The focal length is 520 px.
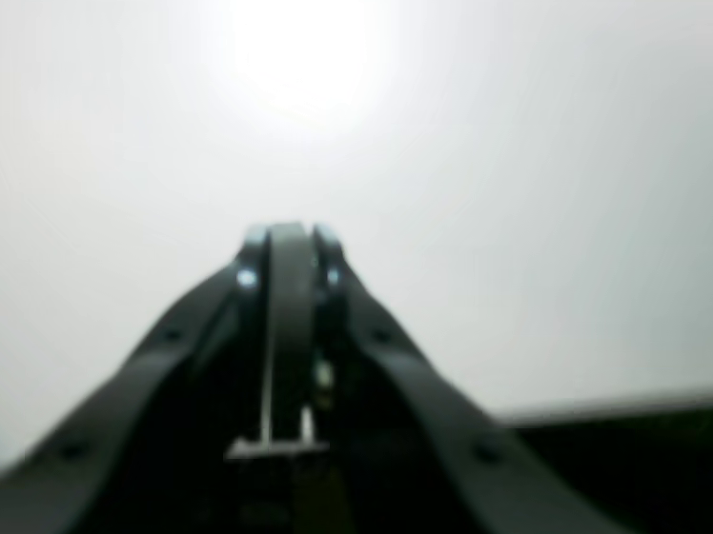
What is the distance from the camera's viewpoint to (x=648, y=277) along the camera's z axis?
198mm

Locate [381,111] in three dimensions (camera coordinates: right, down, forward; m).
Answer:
(0.009, -0.061, 0.211)

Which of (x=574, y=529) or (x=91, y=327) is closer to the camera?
(x=574, y=529)

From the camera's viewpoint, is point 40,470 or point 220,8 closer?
point 40,470

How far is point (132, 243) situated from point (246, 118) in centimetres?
7.0

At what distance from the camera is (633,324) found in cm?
19.6

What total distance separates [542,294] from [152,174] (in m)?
0.160

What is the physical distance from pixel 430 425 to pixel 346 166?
152mm

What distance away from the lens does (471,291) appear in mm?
200

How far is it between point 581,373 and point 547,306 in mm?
26

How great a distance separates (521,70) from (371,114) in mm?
59

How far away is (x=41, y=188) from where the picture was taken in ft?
0.687

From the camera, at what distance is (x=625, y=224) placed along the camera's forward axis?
7.94 inches

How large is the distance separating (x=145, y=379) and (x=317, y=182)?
14.5 cm

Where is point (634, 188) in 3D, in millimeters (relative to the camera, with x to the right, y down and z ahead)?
(98, -28, 203)

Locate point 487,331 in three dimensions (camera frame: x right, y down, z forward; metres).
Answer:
(0.046, 0.024, 0.197)

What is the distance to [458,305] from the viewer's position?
0.199 metres

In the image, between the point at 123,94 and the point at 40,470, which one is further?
the point at 123,94

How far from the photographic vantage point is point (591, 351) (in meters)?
0.195

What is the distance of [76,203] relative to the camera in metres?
0.208

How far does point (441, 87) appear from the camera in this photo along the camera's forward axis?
0.212 meters
